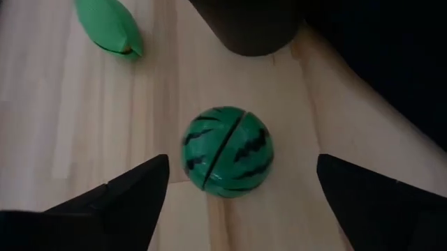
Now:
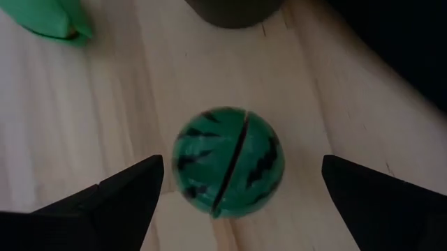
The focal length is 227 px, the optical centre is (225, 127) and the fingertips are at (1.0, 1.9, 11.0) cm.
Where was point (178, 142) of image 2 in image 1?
[188, 127]
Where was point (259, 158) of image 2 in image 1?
[248, 141]
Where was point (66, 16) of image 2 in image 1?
[126, 36]
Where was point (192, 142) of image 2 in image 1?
[198, 125]
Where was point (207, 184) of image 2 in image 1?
[203, 157]
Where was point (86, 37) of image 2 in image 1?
[137, 55]
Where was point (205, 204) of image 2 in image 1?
[199, 178]
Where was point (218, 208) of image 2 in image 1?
[208, 181]
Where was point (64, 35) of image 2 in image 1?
[121, 51]
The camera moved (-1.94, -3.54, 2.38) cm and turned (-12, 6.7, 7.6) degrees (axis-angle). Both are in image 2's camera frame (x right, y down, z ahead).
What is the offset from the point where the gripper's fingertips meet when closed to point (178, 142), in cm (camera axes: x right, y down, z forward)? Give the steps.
Match in image 1: (188, 127)
Lens distortion: small
With the camera's turn undone = (188, 127) rotated by (12, -6.7, -7.6) degrees = (156, 85)
Shift in y = 85 - 142 = -57 px
Pixels from centre = 85 - 127 = -42 px
Depth = (focal length * move down - pixels from centre * move ahead) / shift = (227 * (-3.54) - (-42) * 2.38) / (-57) = (-803.58 - (-99.96)) / (-57) = -703.62 / (-57) = 12.3 cm
Right of the camera = (x - centre x) * depth / focal length = (178 - 225) * 12.3 / 227 = -2.5 cm
Down from the camera = (y - centre y) * depth / focal length = (142 - 127) * 12.3 / 227 = 0.8 cm
From the fingertips = (right, down, depth) - fingertips = (-2.5, 0.8, 12.3) - (1.0, 1.9, 11.0) = (-3.5, -1.1, 1.3) cm
Between the fingers? no
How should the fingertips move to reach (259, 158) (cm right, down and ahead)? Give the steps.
Match in image 1: (248, 141)
Lens distortion: small
With the camera's turn undone = (248, 141) rotated by (12, -6.7, -7.6) degrees = (220, 92)
Shift in y = 92 - 158 = -66 px
Pixels from centre = 92 - 127 = -35 px
Depth = (focal length * move down - pixels from centre * move ahead) / shift = (227 * (-3.54) - (-35) * 2.38) / (-66) = (-803.58 - (-83.3)) / (-66) = -720.28 / (-66) = 10.9 cm
Right of the camera = (x - centre x) * depth / focal length = (259 - 225) * 10.9 / 227 = 1.6 cm
Down from the camera = (y - centre y) * depth / focal length = (158 - 127) * 10.9 / 227 = 1.5 cm
From the fingertips = (right, down, depth) - fingertips = (1.6, 1.5, 10.9) - (1.0, 1.9, 11.0) = (0.6, -0.4, -0.1) cm
Between the fingers? yes
